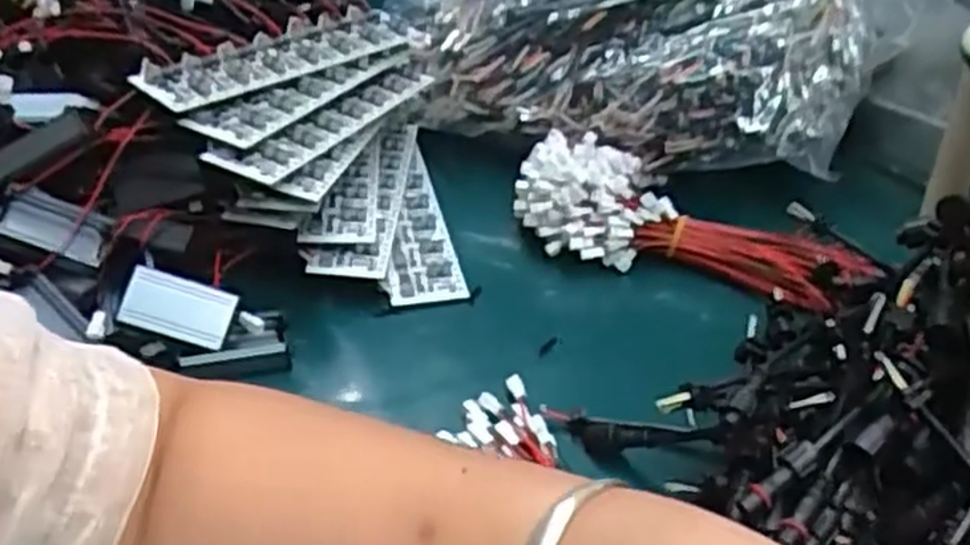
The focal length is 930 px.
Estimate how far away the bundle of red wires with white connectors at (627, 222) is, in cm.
51.1
